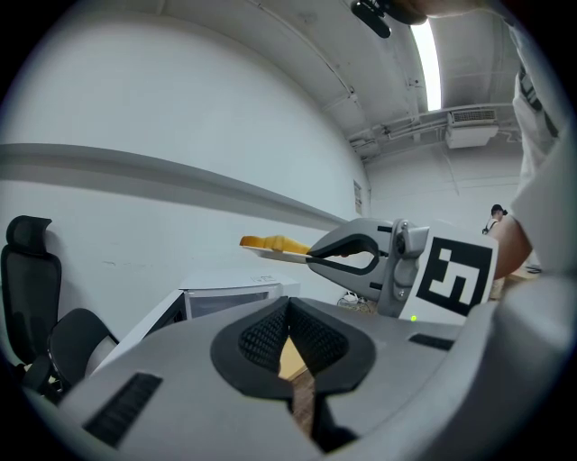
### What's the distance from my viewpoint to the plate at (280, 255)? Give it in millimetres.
179

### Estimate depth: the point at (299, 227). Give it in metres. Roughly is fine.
1.33

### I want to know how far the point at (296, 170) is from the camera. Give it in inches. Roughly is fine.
43

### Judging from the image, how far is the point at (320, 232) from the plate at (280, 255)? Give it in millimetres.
1453

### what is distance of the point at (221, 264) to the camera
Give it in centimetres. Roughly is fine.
79

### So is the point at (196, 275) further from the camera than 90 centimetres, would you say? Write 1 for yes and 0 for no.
0

